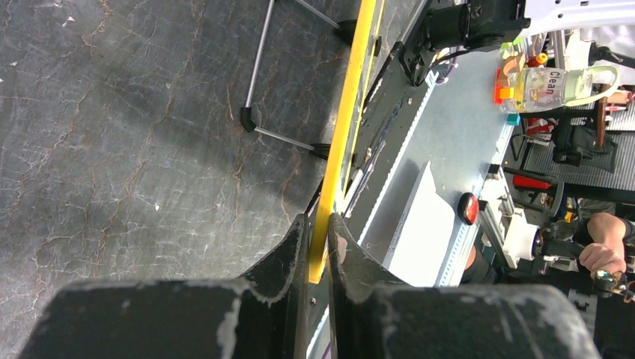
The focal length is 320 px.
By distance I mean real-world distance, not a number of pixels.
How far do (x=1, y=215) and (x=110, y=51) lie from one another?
13.6cm

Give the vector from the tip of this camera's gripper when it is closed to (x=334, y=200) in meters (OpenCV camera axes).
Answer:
(0.007, -0.010, -0.011)

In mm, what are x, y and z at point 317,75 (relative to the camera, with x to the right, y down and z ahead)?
(-6, -128, 392)

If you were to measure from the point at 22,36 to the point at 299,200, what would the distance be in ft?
0.918

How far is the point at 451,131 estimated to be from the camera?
26.37 inches

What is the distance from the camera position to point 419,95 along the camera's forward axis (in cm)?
56.4

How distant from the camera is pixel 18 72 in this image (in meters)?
0.211

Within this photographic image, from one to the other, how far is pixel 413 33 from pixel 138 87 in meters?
0.418

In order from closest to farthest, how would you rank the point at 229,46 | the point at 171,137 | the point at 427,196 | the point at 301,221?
the point at 301,221, the point at 171,137, the point at 229,46, the point at 427,196

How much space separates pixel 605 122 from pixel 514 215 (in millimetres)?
3032

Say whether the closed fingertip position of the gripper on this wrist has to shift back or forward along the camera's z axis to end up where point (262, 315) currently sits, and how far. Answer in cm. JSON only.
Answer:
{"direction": "back", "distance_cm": 10.5}

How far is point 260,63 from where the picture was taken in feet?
1.101

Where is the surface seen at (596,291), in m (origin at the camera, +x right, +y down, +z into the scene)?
(0.727, 0.294, 0.849)

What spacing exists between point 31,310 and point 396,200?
18.55 inches

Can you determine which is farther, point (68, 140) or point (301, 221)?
point (68, 140)

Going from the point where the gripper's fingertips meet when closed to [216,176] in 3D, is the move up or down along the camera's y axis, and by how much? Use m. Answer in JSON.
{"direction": "up", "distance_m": 0.022}

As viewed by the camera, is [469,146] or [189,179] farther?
[469,146]

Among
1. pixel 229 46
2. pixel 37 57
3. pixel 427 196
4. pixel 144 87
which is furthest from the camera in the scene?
pixel 427 196

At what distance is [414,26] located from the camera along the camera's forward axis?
1.692 feet

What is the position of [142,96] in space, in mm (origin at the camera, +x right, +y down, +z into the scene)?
(-147, -69, 264)

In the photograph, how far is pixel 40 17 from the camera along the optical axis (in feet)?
0.704

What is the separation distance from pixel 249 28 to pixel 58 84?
0.171 metres

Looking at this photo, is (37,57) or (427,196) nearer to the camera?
(37,57)

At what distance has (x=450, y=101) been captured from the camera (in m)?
0.652

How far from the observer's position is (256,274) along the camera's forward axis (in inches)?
3.23

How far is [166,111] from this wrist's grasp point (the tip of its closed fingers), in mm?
201

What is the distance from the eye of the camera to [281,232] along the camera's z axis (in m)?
0.387
